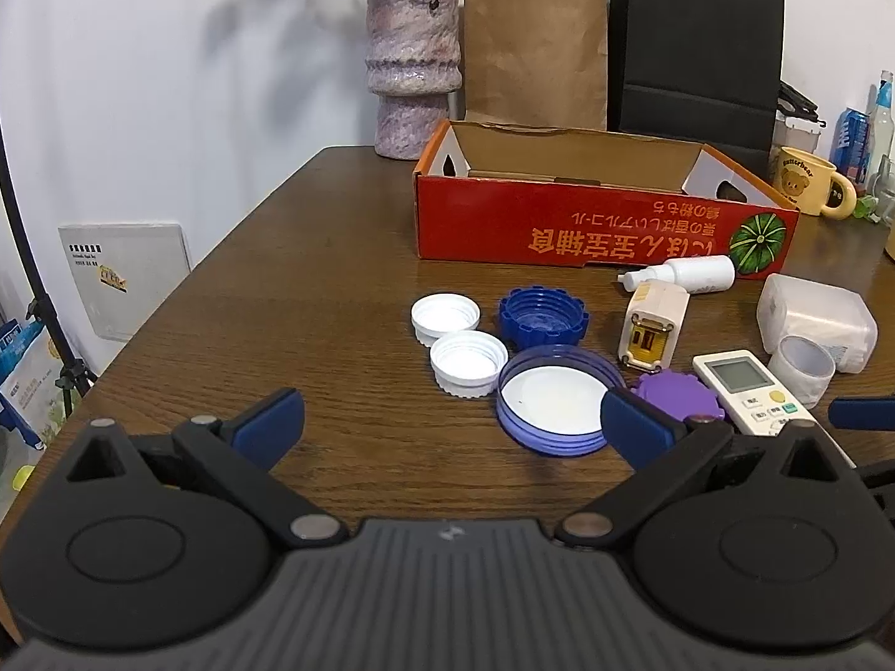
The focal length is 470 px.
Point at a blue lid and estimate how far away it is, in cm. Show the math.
Location: (537, 314)
Endpoints: (498, 319), (586, 312)
Size in the image = √((586 − 498)² + (319 − 312)²) = 88 px
Real size ≈ 5.5 cm
Depth = focal length × real size / size in the image = 470 × 5.5 / 88 = 29.4 cm
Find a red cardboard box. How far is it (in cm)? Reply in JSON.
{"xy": [537, 196], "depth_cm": 33.6}
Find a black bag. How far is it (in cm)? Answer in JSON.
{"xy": [693, 30], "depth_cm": 51.3}
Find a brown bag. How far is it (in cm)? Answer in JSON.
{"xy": [534, 36], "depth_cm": 58.4}
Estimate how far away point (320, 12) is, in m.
0.63
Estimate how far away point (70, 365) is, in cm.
58.0
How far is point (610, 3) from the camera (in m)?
0.58
